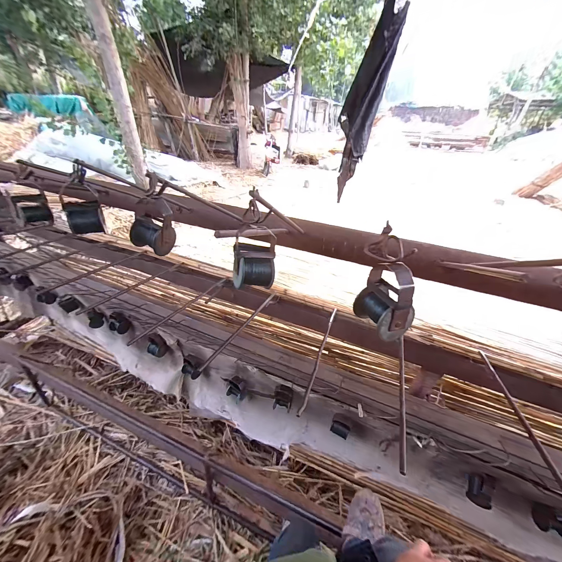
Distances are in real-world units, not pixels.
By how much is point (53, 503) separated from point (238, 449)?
0.591 m

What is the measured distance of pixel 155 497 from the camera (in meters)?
0.909

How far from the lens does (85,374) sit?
1.286 meters

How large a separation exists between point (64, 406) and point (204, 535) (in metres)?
0.854

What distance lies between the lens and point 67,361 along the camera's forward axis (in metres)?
1.332

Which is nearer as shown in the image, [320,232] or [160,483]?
[320,232]

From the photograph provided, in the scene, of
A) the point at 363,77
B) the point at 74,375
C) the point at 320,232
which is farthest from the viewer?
the point at 363,77

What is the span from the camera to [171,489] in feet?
3.059

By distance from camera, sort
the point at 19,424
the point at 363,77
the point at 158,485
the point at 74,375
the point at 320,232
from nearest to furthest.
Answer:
the point at 320,232 < the point at 158,485 < the point at 19,424 < the point at 74,375 < the point at 363,77

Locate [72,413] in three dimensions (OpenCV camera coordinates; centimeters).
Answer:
(-95.6, 60.7, 110.4)

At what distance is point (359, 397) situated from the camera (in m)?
0.551

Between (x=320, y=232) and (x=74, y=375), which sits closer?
(x=320, y=232)

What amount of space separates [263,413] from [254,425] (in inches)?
2.35

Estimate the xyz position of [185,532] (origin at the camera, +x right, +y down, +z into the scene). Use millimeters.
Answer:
(-332, 875, 836)

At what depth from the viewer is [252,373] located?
652 mm

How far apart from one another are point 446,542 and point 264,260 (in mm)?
1222

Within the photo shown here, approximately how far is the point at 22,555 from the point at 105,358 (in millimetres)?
853

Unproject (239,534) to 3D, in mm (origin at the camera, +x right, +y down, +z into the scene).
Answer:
(-146, 888, 844)

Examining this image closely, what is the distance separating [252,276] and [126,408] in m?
1.255

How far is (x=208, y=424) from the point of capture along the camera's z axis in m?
1.128

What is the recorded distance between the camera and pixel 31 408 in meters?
1.099

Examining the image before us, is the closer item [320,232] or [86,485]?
[320,232]

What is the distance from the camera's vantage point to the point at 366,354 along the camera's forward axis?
2.662ft
